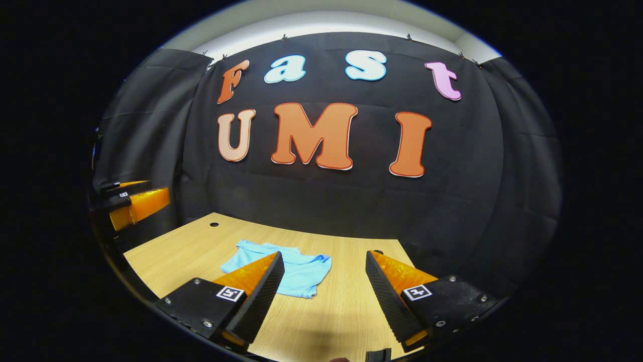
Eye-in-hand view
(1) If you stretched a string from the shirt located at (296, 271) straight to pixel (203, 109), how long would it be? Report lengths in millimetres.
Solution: 1064 mm
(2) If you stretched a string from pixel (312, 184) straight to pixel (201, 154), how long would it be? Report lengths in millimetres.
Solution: 712 mm
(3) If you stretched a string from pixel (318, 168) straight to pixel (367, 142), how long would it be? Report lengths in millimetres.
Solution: 233 mm
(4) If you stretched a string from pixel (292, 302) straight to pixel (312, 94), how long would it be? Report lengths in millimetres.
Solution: 831 mm
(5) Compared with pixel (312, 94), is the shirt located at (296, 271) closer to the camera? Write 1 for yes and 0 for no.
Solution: 1
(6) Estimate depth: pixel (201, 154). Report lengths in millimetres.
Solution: 744 mm
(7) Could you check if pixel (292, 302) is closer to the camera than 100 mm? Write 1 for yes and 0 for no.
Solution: 0
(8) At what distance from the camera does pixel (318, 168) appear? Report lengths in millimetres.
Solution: 653 mm
